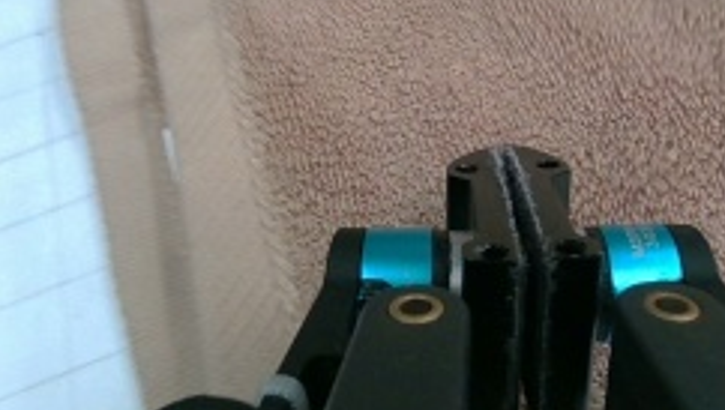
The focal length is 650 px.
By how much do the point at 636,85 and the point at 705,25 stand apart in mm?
25

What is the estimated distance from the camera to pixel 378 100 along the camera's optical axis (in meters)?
0.150

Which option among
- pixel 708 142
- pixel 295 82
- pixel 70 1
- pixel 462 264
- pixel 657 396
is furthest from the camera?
pixel 70 1

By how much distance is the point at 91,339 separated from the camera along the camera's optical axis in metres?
0.136

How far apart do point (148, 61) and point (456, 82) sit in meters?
0.079

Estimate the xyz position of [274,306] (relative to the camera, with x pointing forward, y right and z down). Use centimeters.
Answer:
(13.0, -1.7, 2.0)

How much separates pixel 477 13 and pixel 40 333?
0.119 metres

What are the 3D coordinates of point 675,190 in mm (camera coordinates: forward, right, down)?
(125, 63, -3)

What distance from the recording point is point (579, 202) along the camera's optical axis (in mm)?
119

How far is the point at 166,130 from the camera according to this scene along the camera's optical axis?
0.158m

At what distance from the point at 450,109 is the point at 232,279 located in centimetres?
5.9

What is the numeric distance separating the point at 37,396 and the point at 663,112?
138mm

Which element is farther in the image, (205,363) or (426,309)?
(205,363)

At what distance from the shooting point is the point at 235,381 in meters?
0.117

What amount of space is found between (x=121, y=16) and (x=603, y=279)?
150 millimetres

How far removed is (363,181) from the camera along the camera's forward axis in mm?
140

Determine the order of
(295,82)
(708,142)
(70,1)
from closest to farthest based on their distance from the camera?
1. (708,142)
2. (295,82)
3. (70,1)

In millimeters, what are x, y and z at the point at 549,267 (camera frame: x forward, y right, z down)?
(79, 23, 8)

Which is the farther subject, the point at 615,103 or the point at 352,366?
the point at 615,103

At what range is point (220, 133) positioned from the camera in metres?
0.154

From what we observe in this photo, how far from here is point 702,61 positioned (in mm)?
137

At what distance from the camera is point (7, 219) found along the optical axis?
0.155 m

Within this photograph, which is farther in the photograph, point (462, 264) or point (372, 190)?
point (372, 190)
